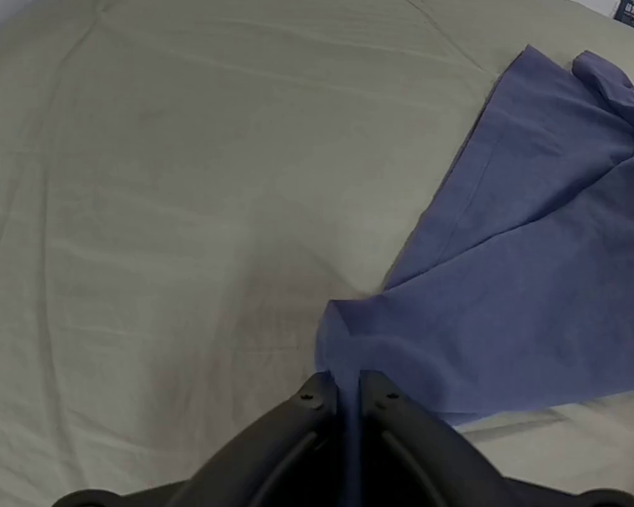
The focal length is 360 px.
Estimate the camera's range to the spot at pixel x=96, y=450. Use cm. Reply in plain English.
The depth of the spot at pixel x=96, y=450 is 12.5 cm.
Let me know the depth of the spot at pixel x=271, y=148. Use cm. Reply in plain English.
The spot at pixel x=271, y=148 appears at a camera distance of 22.1 cm.
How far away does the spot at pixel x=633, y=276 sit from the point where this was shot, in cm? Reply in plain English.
The spot at pixel x=633, y=276 appears at a camera distance of 15.6 cm.
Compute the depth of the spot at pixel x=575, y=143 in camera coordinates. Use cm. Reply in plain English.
The camera is separated from the spot at pixel x=575, y=143 by 22.8 cm.
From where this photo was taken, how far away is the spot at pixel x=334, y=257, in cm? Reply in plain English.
Along the camera's viewing axis, the spot at pixel x=334, y=257 is 18.0 cm out.
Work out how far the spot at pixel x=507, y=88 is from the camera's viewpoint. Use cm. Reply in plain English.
The depth of the spot at pixel x=507, y=88 is 26.5 cm.
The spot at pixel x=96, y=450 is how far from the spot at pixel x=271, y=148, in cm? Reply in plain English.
From the spot at pixel x=271, y=148 to the spot at pixel x=96, y=450 it is 19.5 cm.
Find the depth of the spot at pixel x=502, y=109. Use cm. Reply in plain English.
The camera sees the spot at pixel x=502, y=109 at a depth of 24.8 cm.
